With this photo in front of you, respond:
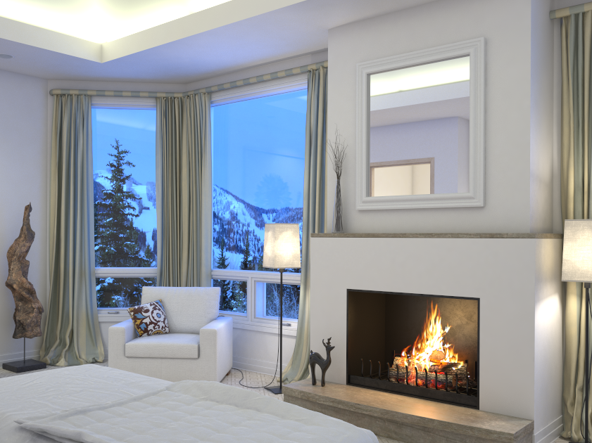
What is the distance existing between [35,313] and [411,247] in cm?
322

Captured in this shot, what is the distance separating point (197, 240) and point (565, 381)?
3206mm

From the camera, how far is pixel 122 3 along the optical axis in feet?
15.4

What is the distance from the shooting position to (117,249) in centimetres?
566

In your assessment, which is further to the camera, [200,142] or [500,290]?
[200,142]

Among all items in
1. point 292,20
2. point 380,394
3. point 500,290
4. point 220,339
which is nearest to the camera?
point 500,290

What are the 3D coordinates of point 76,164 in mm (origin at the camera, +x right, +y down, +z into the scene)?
(-1956, -511, 5525)

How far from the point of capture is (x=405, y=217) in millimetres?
3807

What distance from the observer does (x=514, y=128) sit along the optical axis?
3.41 m

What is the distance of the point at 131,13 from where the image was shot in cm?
475

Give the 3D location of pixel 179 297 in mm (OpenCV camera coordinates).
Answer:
(-914, 601, 4871)

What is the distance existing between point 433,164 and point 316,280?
107cm

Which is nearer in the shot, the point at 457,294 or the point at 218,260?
the point at 457,294

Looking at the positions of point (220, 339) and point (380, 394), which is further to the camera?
point (220, 339)

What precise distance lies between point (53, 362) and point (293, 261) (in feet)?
7.95

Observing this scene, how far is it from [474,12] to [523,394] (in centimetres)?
211

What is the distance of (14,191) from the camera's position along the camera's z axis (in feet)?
17.3

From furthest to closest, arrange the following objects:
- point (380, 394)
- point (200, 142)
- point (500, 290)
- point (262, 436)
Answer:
1. point (200, 142)
2. point (380, 394)
3. point (500, 290)
4. point (262, 436)

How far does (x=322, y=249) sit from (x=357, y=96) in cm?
101

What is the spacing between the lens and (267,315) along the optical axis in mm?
5039

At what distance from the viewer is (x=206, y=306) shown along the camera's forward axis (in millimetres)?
4846

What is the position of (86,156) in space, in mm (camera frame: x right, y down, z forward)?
(-1854, -575, 5487)

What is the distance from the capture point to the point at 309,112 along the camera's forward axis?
4.69m
